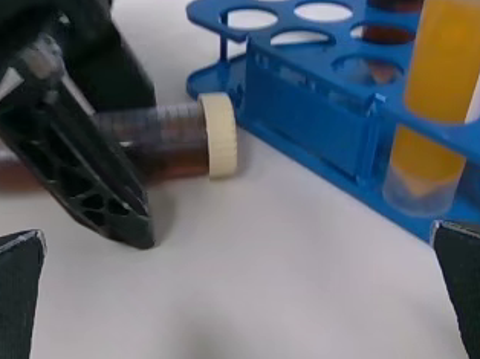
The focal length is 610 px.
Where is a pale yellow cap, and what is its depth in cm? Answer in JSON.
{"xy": [219, 113], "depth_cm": 24.4}
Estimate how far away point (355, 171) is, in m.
0.24
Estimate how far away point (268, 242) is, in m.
0.23
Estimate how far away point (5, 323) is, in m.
0.09
